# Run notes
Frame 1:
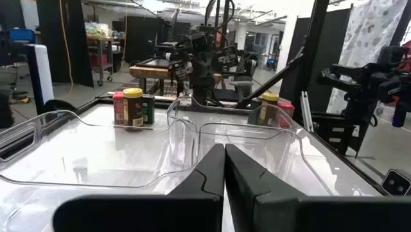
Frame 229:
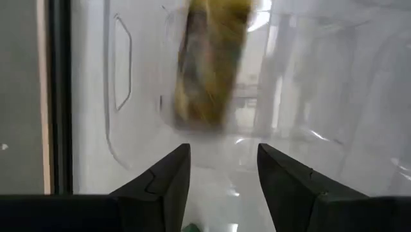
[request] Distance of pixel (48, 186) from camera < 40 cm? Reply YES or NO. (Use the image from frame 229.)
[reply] YES
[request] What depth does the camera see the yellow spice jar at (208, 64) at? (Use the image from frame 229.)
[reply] 24.6 cm
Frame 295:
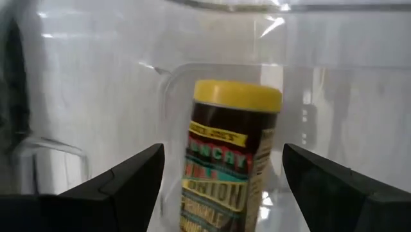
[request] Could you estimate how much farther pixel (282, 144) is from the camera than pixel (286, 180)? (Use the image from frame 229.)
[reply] 18.6 cm
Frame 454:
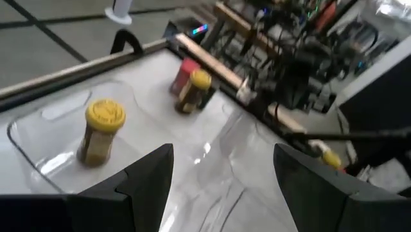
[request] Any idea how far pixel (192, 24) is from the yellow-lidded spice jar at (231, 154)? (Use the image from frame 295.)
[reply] 9.6 cm
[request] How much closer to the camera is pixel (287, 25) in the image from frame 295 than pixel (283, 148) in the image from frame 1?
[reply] 39.7 cm
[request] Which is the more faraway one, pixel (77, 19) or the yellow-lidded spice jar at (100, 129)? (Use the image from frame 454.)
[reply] Pixel (77, 19)
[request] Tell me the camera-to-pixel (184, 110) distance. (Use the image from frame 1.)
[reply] 73.7 cm
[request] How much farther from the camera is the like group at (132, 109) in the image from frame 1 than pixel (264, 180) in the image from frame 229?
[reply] 42.6 cm
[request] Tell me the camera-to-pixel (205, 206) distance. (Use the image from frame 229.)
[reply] 28.8 cm
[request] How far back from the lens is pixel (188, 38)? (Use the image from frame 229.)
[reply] 24.1 cm
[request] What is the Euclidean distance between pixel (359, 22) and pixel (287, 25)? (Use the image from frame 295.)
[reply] 4.3 cm
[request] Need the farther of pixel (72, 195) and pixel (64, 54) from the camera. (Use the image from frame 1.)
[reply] Pixel (64, 54)
